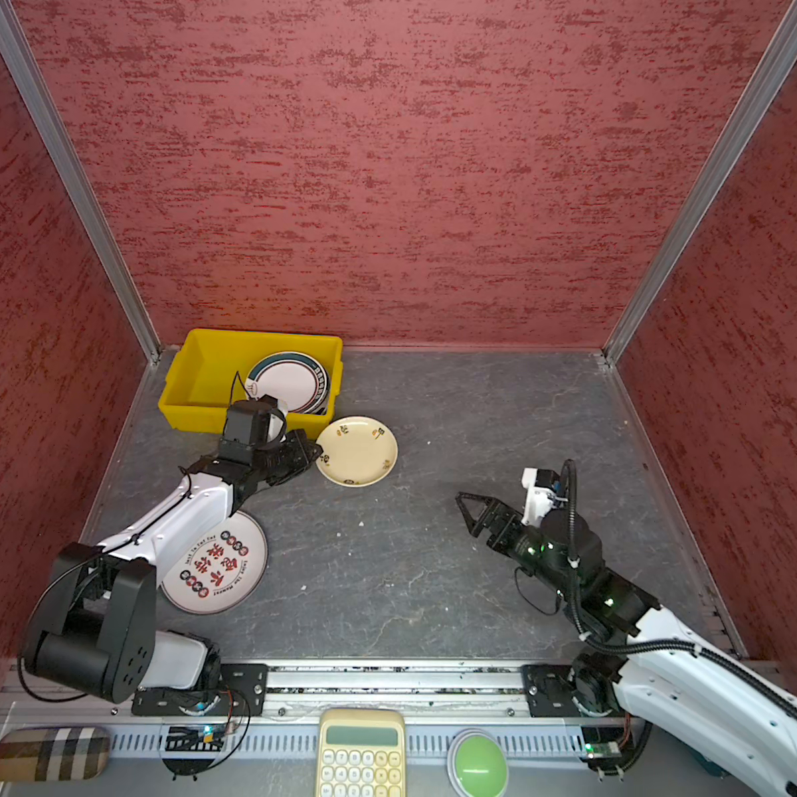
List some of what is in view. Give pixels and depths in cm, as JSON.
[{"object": "white plate red characters", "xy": [226, 573], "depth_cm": 86.8}, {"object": "aluminium base rail", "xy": [431, 703], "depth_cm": 74.2}]
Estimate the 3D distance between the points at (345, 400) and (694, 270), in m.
0.791
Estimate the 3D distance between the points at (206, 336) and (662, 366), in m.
1.064
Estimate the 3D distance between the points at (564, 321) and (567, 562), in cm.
78.7
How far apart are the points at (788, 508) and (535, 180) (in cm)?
70.8
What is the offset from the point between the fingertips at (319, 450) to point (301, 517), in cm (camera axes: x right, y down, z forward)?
-4.1, 13.8, 6.0
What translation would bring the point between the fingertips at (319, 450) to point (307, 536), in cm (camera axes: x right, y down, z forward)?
-2.7, 16.8, 3.2
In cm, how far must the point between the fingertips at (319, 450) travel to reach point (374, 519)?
18.7
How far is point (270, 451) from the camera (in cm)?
75.9
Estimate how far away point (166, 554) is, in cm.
50.2
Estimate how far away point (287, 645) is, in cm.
80.0
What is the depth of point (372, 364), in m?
1.225
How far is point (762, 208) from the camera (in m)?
0.827
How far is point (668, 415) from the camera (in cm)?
108.0
